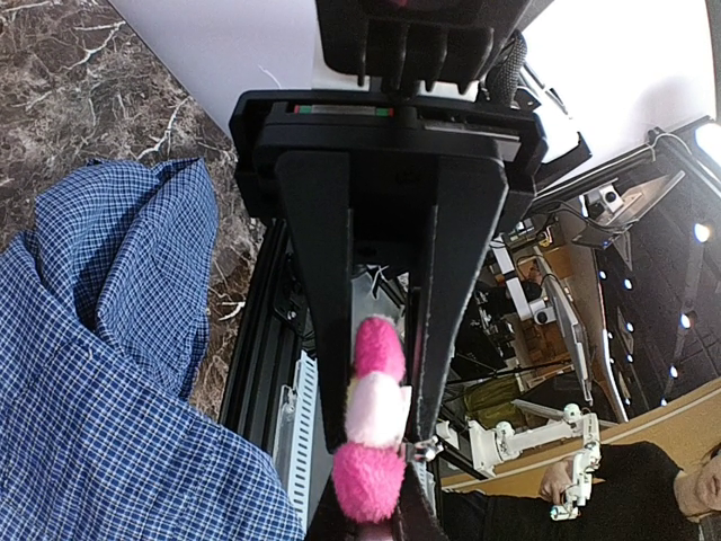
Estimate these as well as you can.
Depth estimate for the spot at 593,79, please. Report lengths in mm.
Around 545 millimetres
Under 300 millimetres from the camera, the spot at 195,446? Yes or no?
Yes
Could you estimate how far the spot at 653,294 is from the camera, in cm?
Around 391.5 centimetres
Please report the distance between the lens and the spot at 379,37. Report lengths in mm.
Around 67 millimetres
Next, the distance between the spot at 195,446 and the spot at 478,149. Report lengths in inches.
Around 8.4 inches
